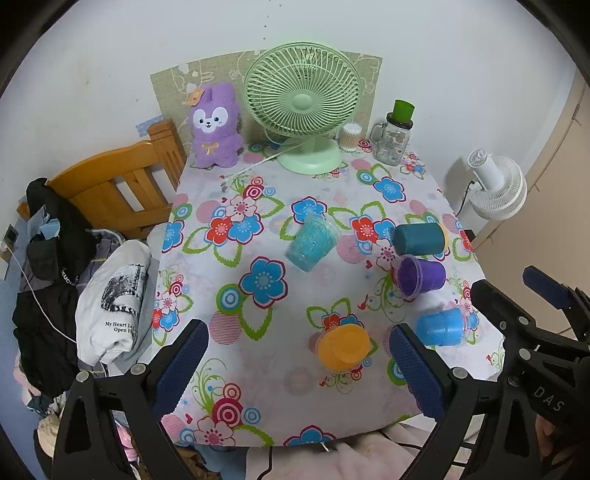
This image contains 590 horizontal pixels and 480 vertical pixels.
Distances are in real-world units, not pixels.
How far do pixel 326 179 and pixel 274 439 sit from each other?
545 millimetres

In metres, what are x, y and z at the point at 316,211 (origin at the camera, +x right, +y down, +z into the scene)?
(0.042, -0.098, 0.473)

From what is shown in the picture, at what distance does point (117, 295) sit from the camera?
0.443 m

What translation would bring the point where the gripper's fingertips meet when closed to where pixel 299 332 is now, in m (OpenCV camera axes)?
(0.004, 0.086, 0.222)

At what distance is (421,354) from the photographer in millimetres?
79

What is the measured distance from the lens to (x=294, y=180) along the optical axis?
0.522 metres

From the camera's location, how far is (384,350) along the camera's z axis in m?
0.334

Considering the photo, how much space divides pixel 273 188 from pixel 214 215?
14.7 centimetres

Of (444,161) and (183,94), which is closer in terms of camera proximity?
(183,94)

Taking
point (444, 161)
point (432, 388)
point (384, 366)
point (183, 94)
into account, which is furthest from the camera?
point (444, 161)

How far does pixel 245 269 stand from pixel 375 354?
27.2 cm

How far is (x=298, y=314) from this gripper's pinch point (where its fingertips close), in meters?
0.244

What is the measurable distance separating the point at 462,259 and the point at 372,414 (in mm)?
380

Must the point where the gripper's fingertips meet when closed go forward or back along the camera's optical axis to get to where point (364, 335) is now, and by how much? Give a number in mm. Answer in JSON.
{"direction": "forward", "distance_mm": 140}

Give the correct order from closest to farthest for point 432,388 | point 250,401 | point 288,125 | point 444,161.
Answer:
point 432,388 → point 250,401 → point 288,125 → point 444,161

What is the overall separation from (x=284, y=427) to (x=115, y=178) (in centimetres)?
85.3

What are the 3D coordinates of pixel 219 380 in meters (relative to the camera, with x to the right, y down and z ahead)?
(-0.124, 0.195, 0.309)

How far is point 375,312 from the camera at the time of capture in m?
0.368

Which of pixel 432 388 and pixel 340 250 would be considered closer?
pixel 432 388

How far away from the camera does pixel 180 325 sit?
35.0cm

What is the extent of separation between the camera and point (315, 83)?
294 millimetres

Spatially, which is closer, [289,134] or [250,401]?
[250,401]

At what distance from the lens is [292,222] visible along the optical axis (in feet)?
1.503

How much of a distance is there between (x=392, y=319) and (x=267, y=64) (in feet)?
1.595

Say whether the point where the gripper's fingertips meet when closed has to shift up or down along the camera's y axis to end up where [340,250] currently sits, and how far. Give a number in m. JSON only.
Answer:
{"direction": "up", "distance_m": 0.048}

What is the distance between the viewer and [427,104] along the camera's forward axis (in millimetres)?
510

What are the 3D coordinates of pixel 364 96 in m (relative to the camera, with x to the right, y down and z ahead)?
(0.191, -0.456, 0.503)
